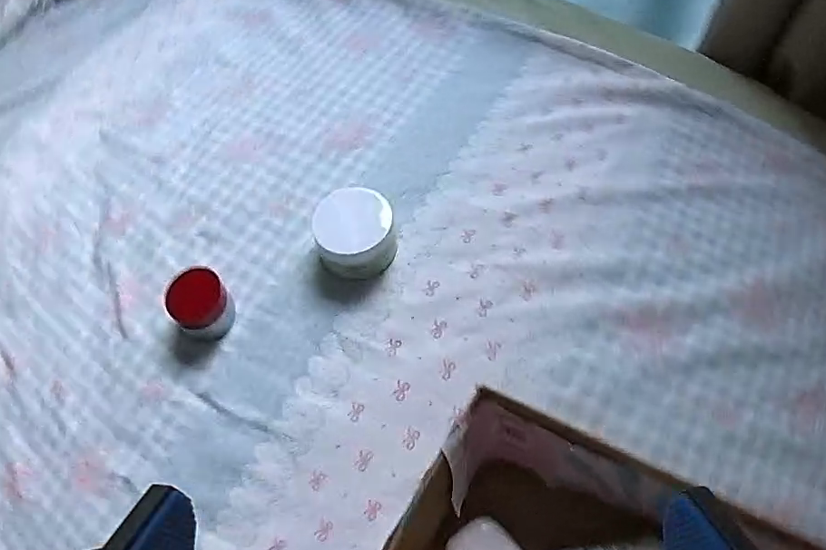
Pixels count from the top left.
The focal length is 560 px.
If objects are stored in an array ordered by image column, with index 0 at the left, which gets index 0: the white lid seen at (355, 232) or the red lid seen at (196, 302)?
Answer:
the red lid
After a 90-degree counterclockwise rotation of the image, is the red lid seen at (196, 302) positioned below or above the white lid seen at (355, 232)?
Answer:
below
